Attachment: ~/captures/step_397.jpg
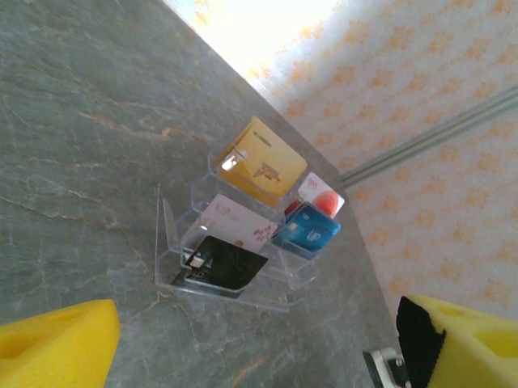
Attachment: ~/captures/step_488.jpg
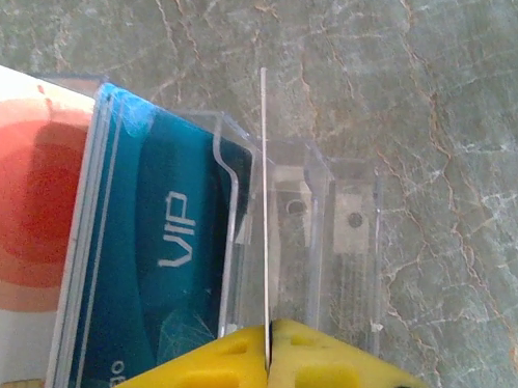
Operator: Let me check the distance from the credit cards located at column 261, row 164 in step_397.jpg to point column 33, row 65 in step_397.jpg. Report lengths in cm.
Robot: approximately 20.2 cm
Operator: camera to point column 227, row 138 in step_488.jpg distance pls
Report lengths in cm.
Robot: approximately 12.8 cm
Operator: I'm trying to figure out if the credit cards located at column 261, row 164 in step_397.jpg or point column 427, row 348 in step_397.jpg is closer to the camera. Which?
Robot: point column 427, row 348 in step_397.jpg
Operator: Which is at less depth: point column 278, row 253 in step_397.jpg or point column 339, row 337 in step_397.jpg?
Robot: point column 278, row 253 in step_397.jpg
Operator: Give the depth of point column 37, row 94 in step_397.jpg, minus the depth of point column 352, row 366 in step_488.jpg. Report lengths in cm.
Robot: 17.4 cm
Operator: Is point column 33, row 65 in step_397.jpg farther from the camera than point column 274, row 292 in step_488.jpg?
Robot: yes
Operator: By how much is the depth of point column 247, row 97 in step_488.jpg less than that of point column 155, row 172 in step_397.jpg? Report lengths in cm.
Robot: 11.3 cm
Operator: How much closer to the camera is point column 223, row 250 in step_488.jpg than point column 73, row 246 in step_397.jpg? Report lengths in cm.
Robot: 8.6 cm
